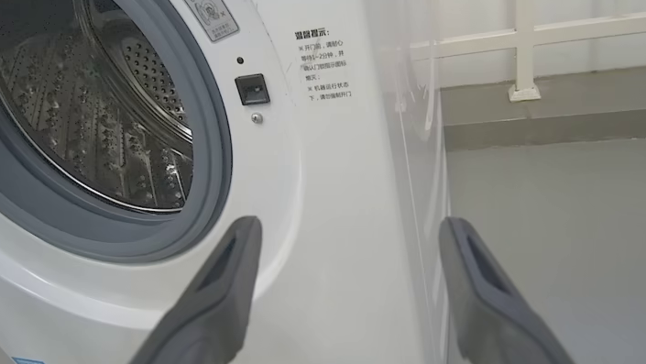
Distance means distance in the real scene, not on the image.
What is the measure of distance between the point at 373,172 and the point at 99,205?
0.366m

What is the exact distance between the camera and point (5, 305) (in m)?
0.541

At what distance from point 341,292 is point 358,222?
0.075 meters

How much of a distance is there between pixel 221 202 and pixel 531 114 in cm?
81.5

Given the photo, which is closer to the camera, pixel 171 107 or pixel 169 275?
pixel 169 275

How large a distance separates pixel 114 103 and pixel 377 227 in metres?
0.534

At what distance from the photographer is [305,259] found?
35.9 cm

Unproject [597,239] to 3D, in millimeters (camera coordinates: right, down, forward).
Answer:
(453, 97, 723)

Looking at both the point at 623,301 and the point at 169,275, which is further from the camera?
the point at 623,301

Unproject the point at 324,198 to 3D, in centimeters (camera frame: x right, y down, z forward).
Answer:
(0.2, 1.3, 32.4)

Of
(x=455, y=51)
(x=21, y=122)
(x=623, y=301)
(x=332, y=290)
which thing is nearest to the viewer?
(x=332, y=290)

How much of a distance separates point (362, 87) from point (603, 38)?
0.993m

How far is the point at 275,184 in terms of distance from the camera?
1.158ft

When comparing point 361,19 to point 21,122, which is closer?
point 361,19

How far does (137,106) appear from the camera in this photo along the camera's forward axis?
70.1 cm

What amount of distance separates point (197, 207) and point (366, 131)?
0.571 feet

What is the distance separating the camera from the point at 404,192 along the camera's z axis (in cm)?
32.6

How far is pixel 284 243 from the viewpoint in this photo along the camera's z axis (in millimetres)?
366

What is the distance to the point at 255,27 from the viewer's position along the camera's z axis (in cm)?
28.8

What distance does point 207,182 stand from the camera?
368 mm

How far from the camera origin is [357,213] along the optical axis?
0.322 meters

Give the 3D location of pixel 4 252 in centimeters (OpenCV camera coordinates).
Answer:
(-35.8, 8.0, 51.0)

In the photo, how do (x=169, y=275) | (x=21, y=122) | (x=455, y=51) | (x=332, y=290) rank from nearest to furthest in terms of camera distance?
(x=332, y=290)
(x=169, y=275)
(x=21, y=122)
(x=455, y=51)
